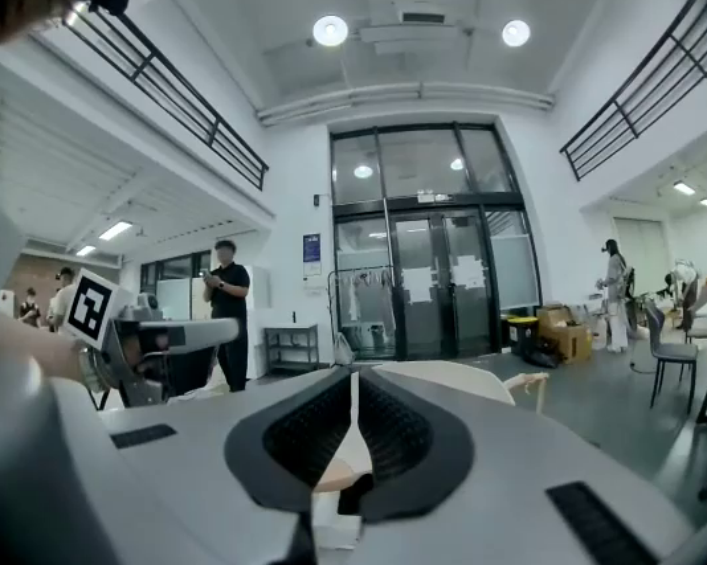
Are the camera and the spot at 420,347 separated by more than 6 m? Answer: No.
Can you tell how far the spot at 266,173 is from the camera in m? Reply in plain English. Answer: 3.16 m from the camera.
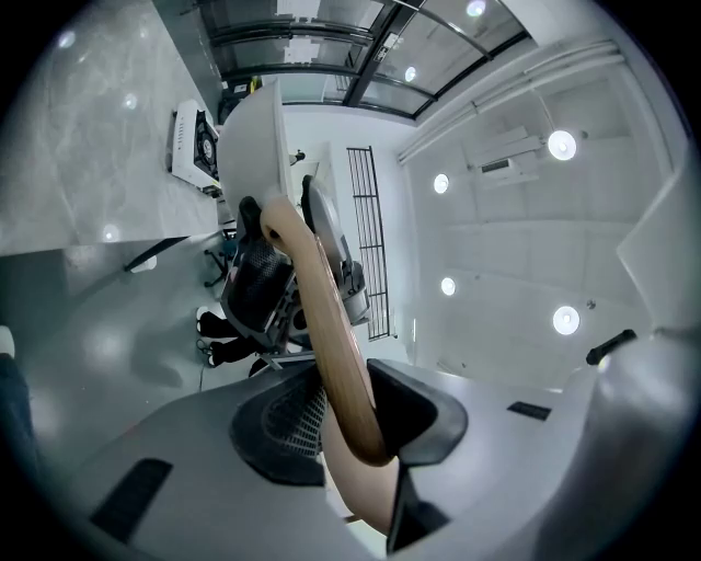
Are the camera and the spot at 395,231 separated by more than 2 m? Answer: Yes.
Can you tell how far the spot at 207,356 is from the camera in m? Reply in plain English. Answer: 1.23 m from the camera.
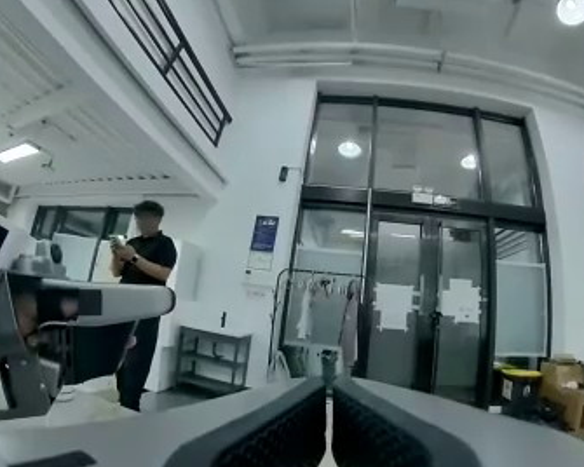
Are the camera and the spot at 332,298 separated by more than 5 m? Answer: No.
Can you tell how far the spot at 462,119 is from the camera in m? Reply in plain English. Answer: 3.28 m from the camera.
